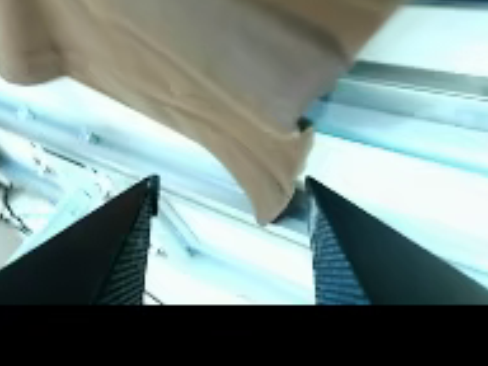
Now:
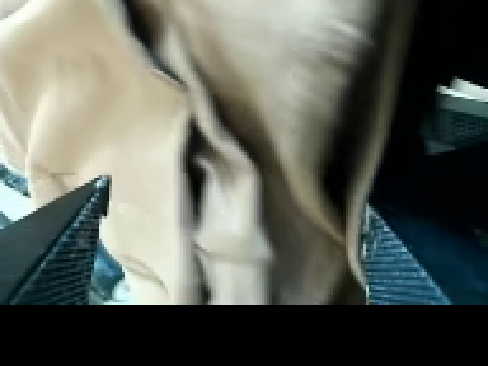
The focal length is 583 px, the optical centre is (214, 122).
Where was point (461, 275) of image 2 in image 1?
on the gripper
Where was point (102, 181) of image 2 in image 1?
on the gripper
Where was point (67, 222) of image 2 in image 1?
on the gripper
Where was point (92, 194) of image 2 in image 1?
on the gripper
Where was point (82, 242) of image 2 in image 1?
on the gripper
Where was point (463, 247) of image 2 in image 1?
on the gripper
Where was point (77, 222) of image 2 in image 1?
on the gripper
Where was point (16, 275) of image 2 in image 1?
on the gripper
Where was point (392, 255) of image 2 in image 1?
on the gripper
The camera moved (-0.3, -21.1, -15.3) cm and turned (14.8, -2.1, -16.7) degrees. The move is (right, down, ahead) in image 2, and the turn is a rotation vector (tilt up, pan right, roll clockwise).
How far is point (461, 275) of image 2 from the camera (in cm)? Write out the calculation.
Match in image 1: it moves with the camera, so can't triangulate
Estimated depth ≈ 11.1 cm
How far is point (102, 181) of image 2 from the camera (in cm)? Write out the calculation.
Match in image 1: it moves with the camera, so can't triangulate
Estimated depth ≈ 15.8 cm
